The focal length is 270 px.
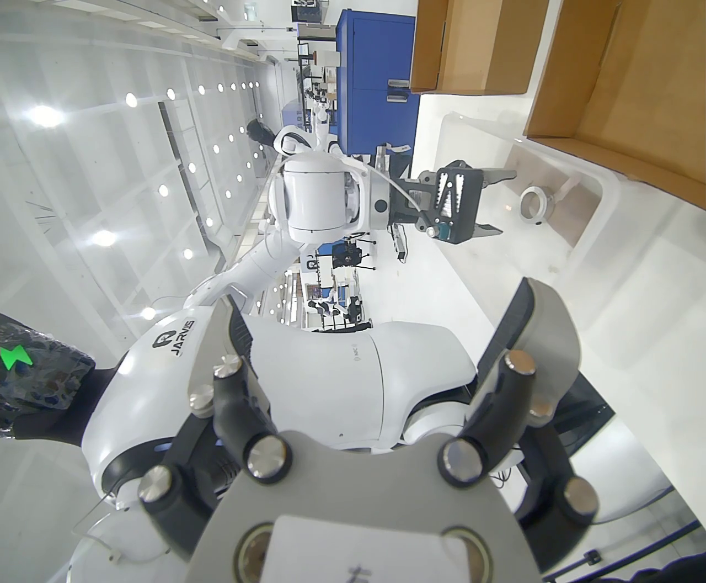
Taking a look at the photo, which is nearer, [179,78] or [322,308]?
[322,308]

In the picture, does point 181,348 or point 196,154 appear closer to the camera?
point 181,348

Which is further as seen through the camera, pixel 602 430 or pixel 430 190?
pixel 602 430

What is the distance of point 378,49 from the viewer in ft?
3.767

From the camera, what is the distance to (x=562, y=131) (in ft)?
0.941

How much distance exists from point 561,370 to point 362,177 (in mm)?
281

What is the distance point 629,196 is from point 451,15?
531 mm

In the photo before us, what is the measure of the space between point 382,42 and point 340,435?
4.946ft

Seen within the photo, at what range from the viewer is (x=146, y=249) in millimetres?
4282

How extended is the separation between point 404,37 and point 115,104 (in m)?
4.985

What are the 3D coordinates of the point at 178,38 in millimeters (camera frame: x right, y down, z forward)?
(-3819, -4880, 4794)

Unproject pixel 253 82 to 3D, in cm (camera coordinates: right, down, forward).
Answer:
(-298.1, -522.5, 666.4)

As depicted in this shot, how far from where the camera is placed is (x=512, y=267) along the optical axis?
0.411 metres

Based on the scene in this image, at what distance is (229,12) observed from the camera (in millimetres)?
5271

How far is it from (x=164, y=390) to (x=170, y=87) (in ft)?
22.573

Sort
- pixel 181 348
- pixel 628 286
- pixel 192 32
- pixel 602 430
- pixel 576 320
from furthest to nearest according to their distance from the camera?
pixel 192 32 > pixel 602 430 > pixel 181 348 > pixel 576 320 > pixel 628 286

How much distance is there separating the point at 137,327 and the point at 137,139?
10.305 feet

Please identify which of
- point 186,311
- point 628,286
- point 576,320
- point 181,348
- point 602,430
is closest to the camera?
point 628,286

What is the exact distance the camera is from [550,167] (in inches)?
13.19

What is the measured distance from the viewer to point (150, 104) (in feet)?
14.079

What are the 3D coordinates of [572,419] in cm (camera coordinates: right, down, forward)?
(57.4, 39.0, 71.4)

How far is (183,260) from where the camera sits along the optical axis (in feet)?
16.969

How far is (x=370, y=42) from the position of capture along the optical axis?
113.1cm
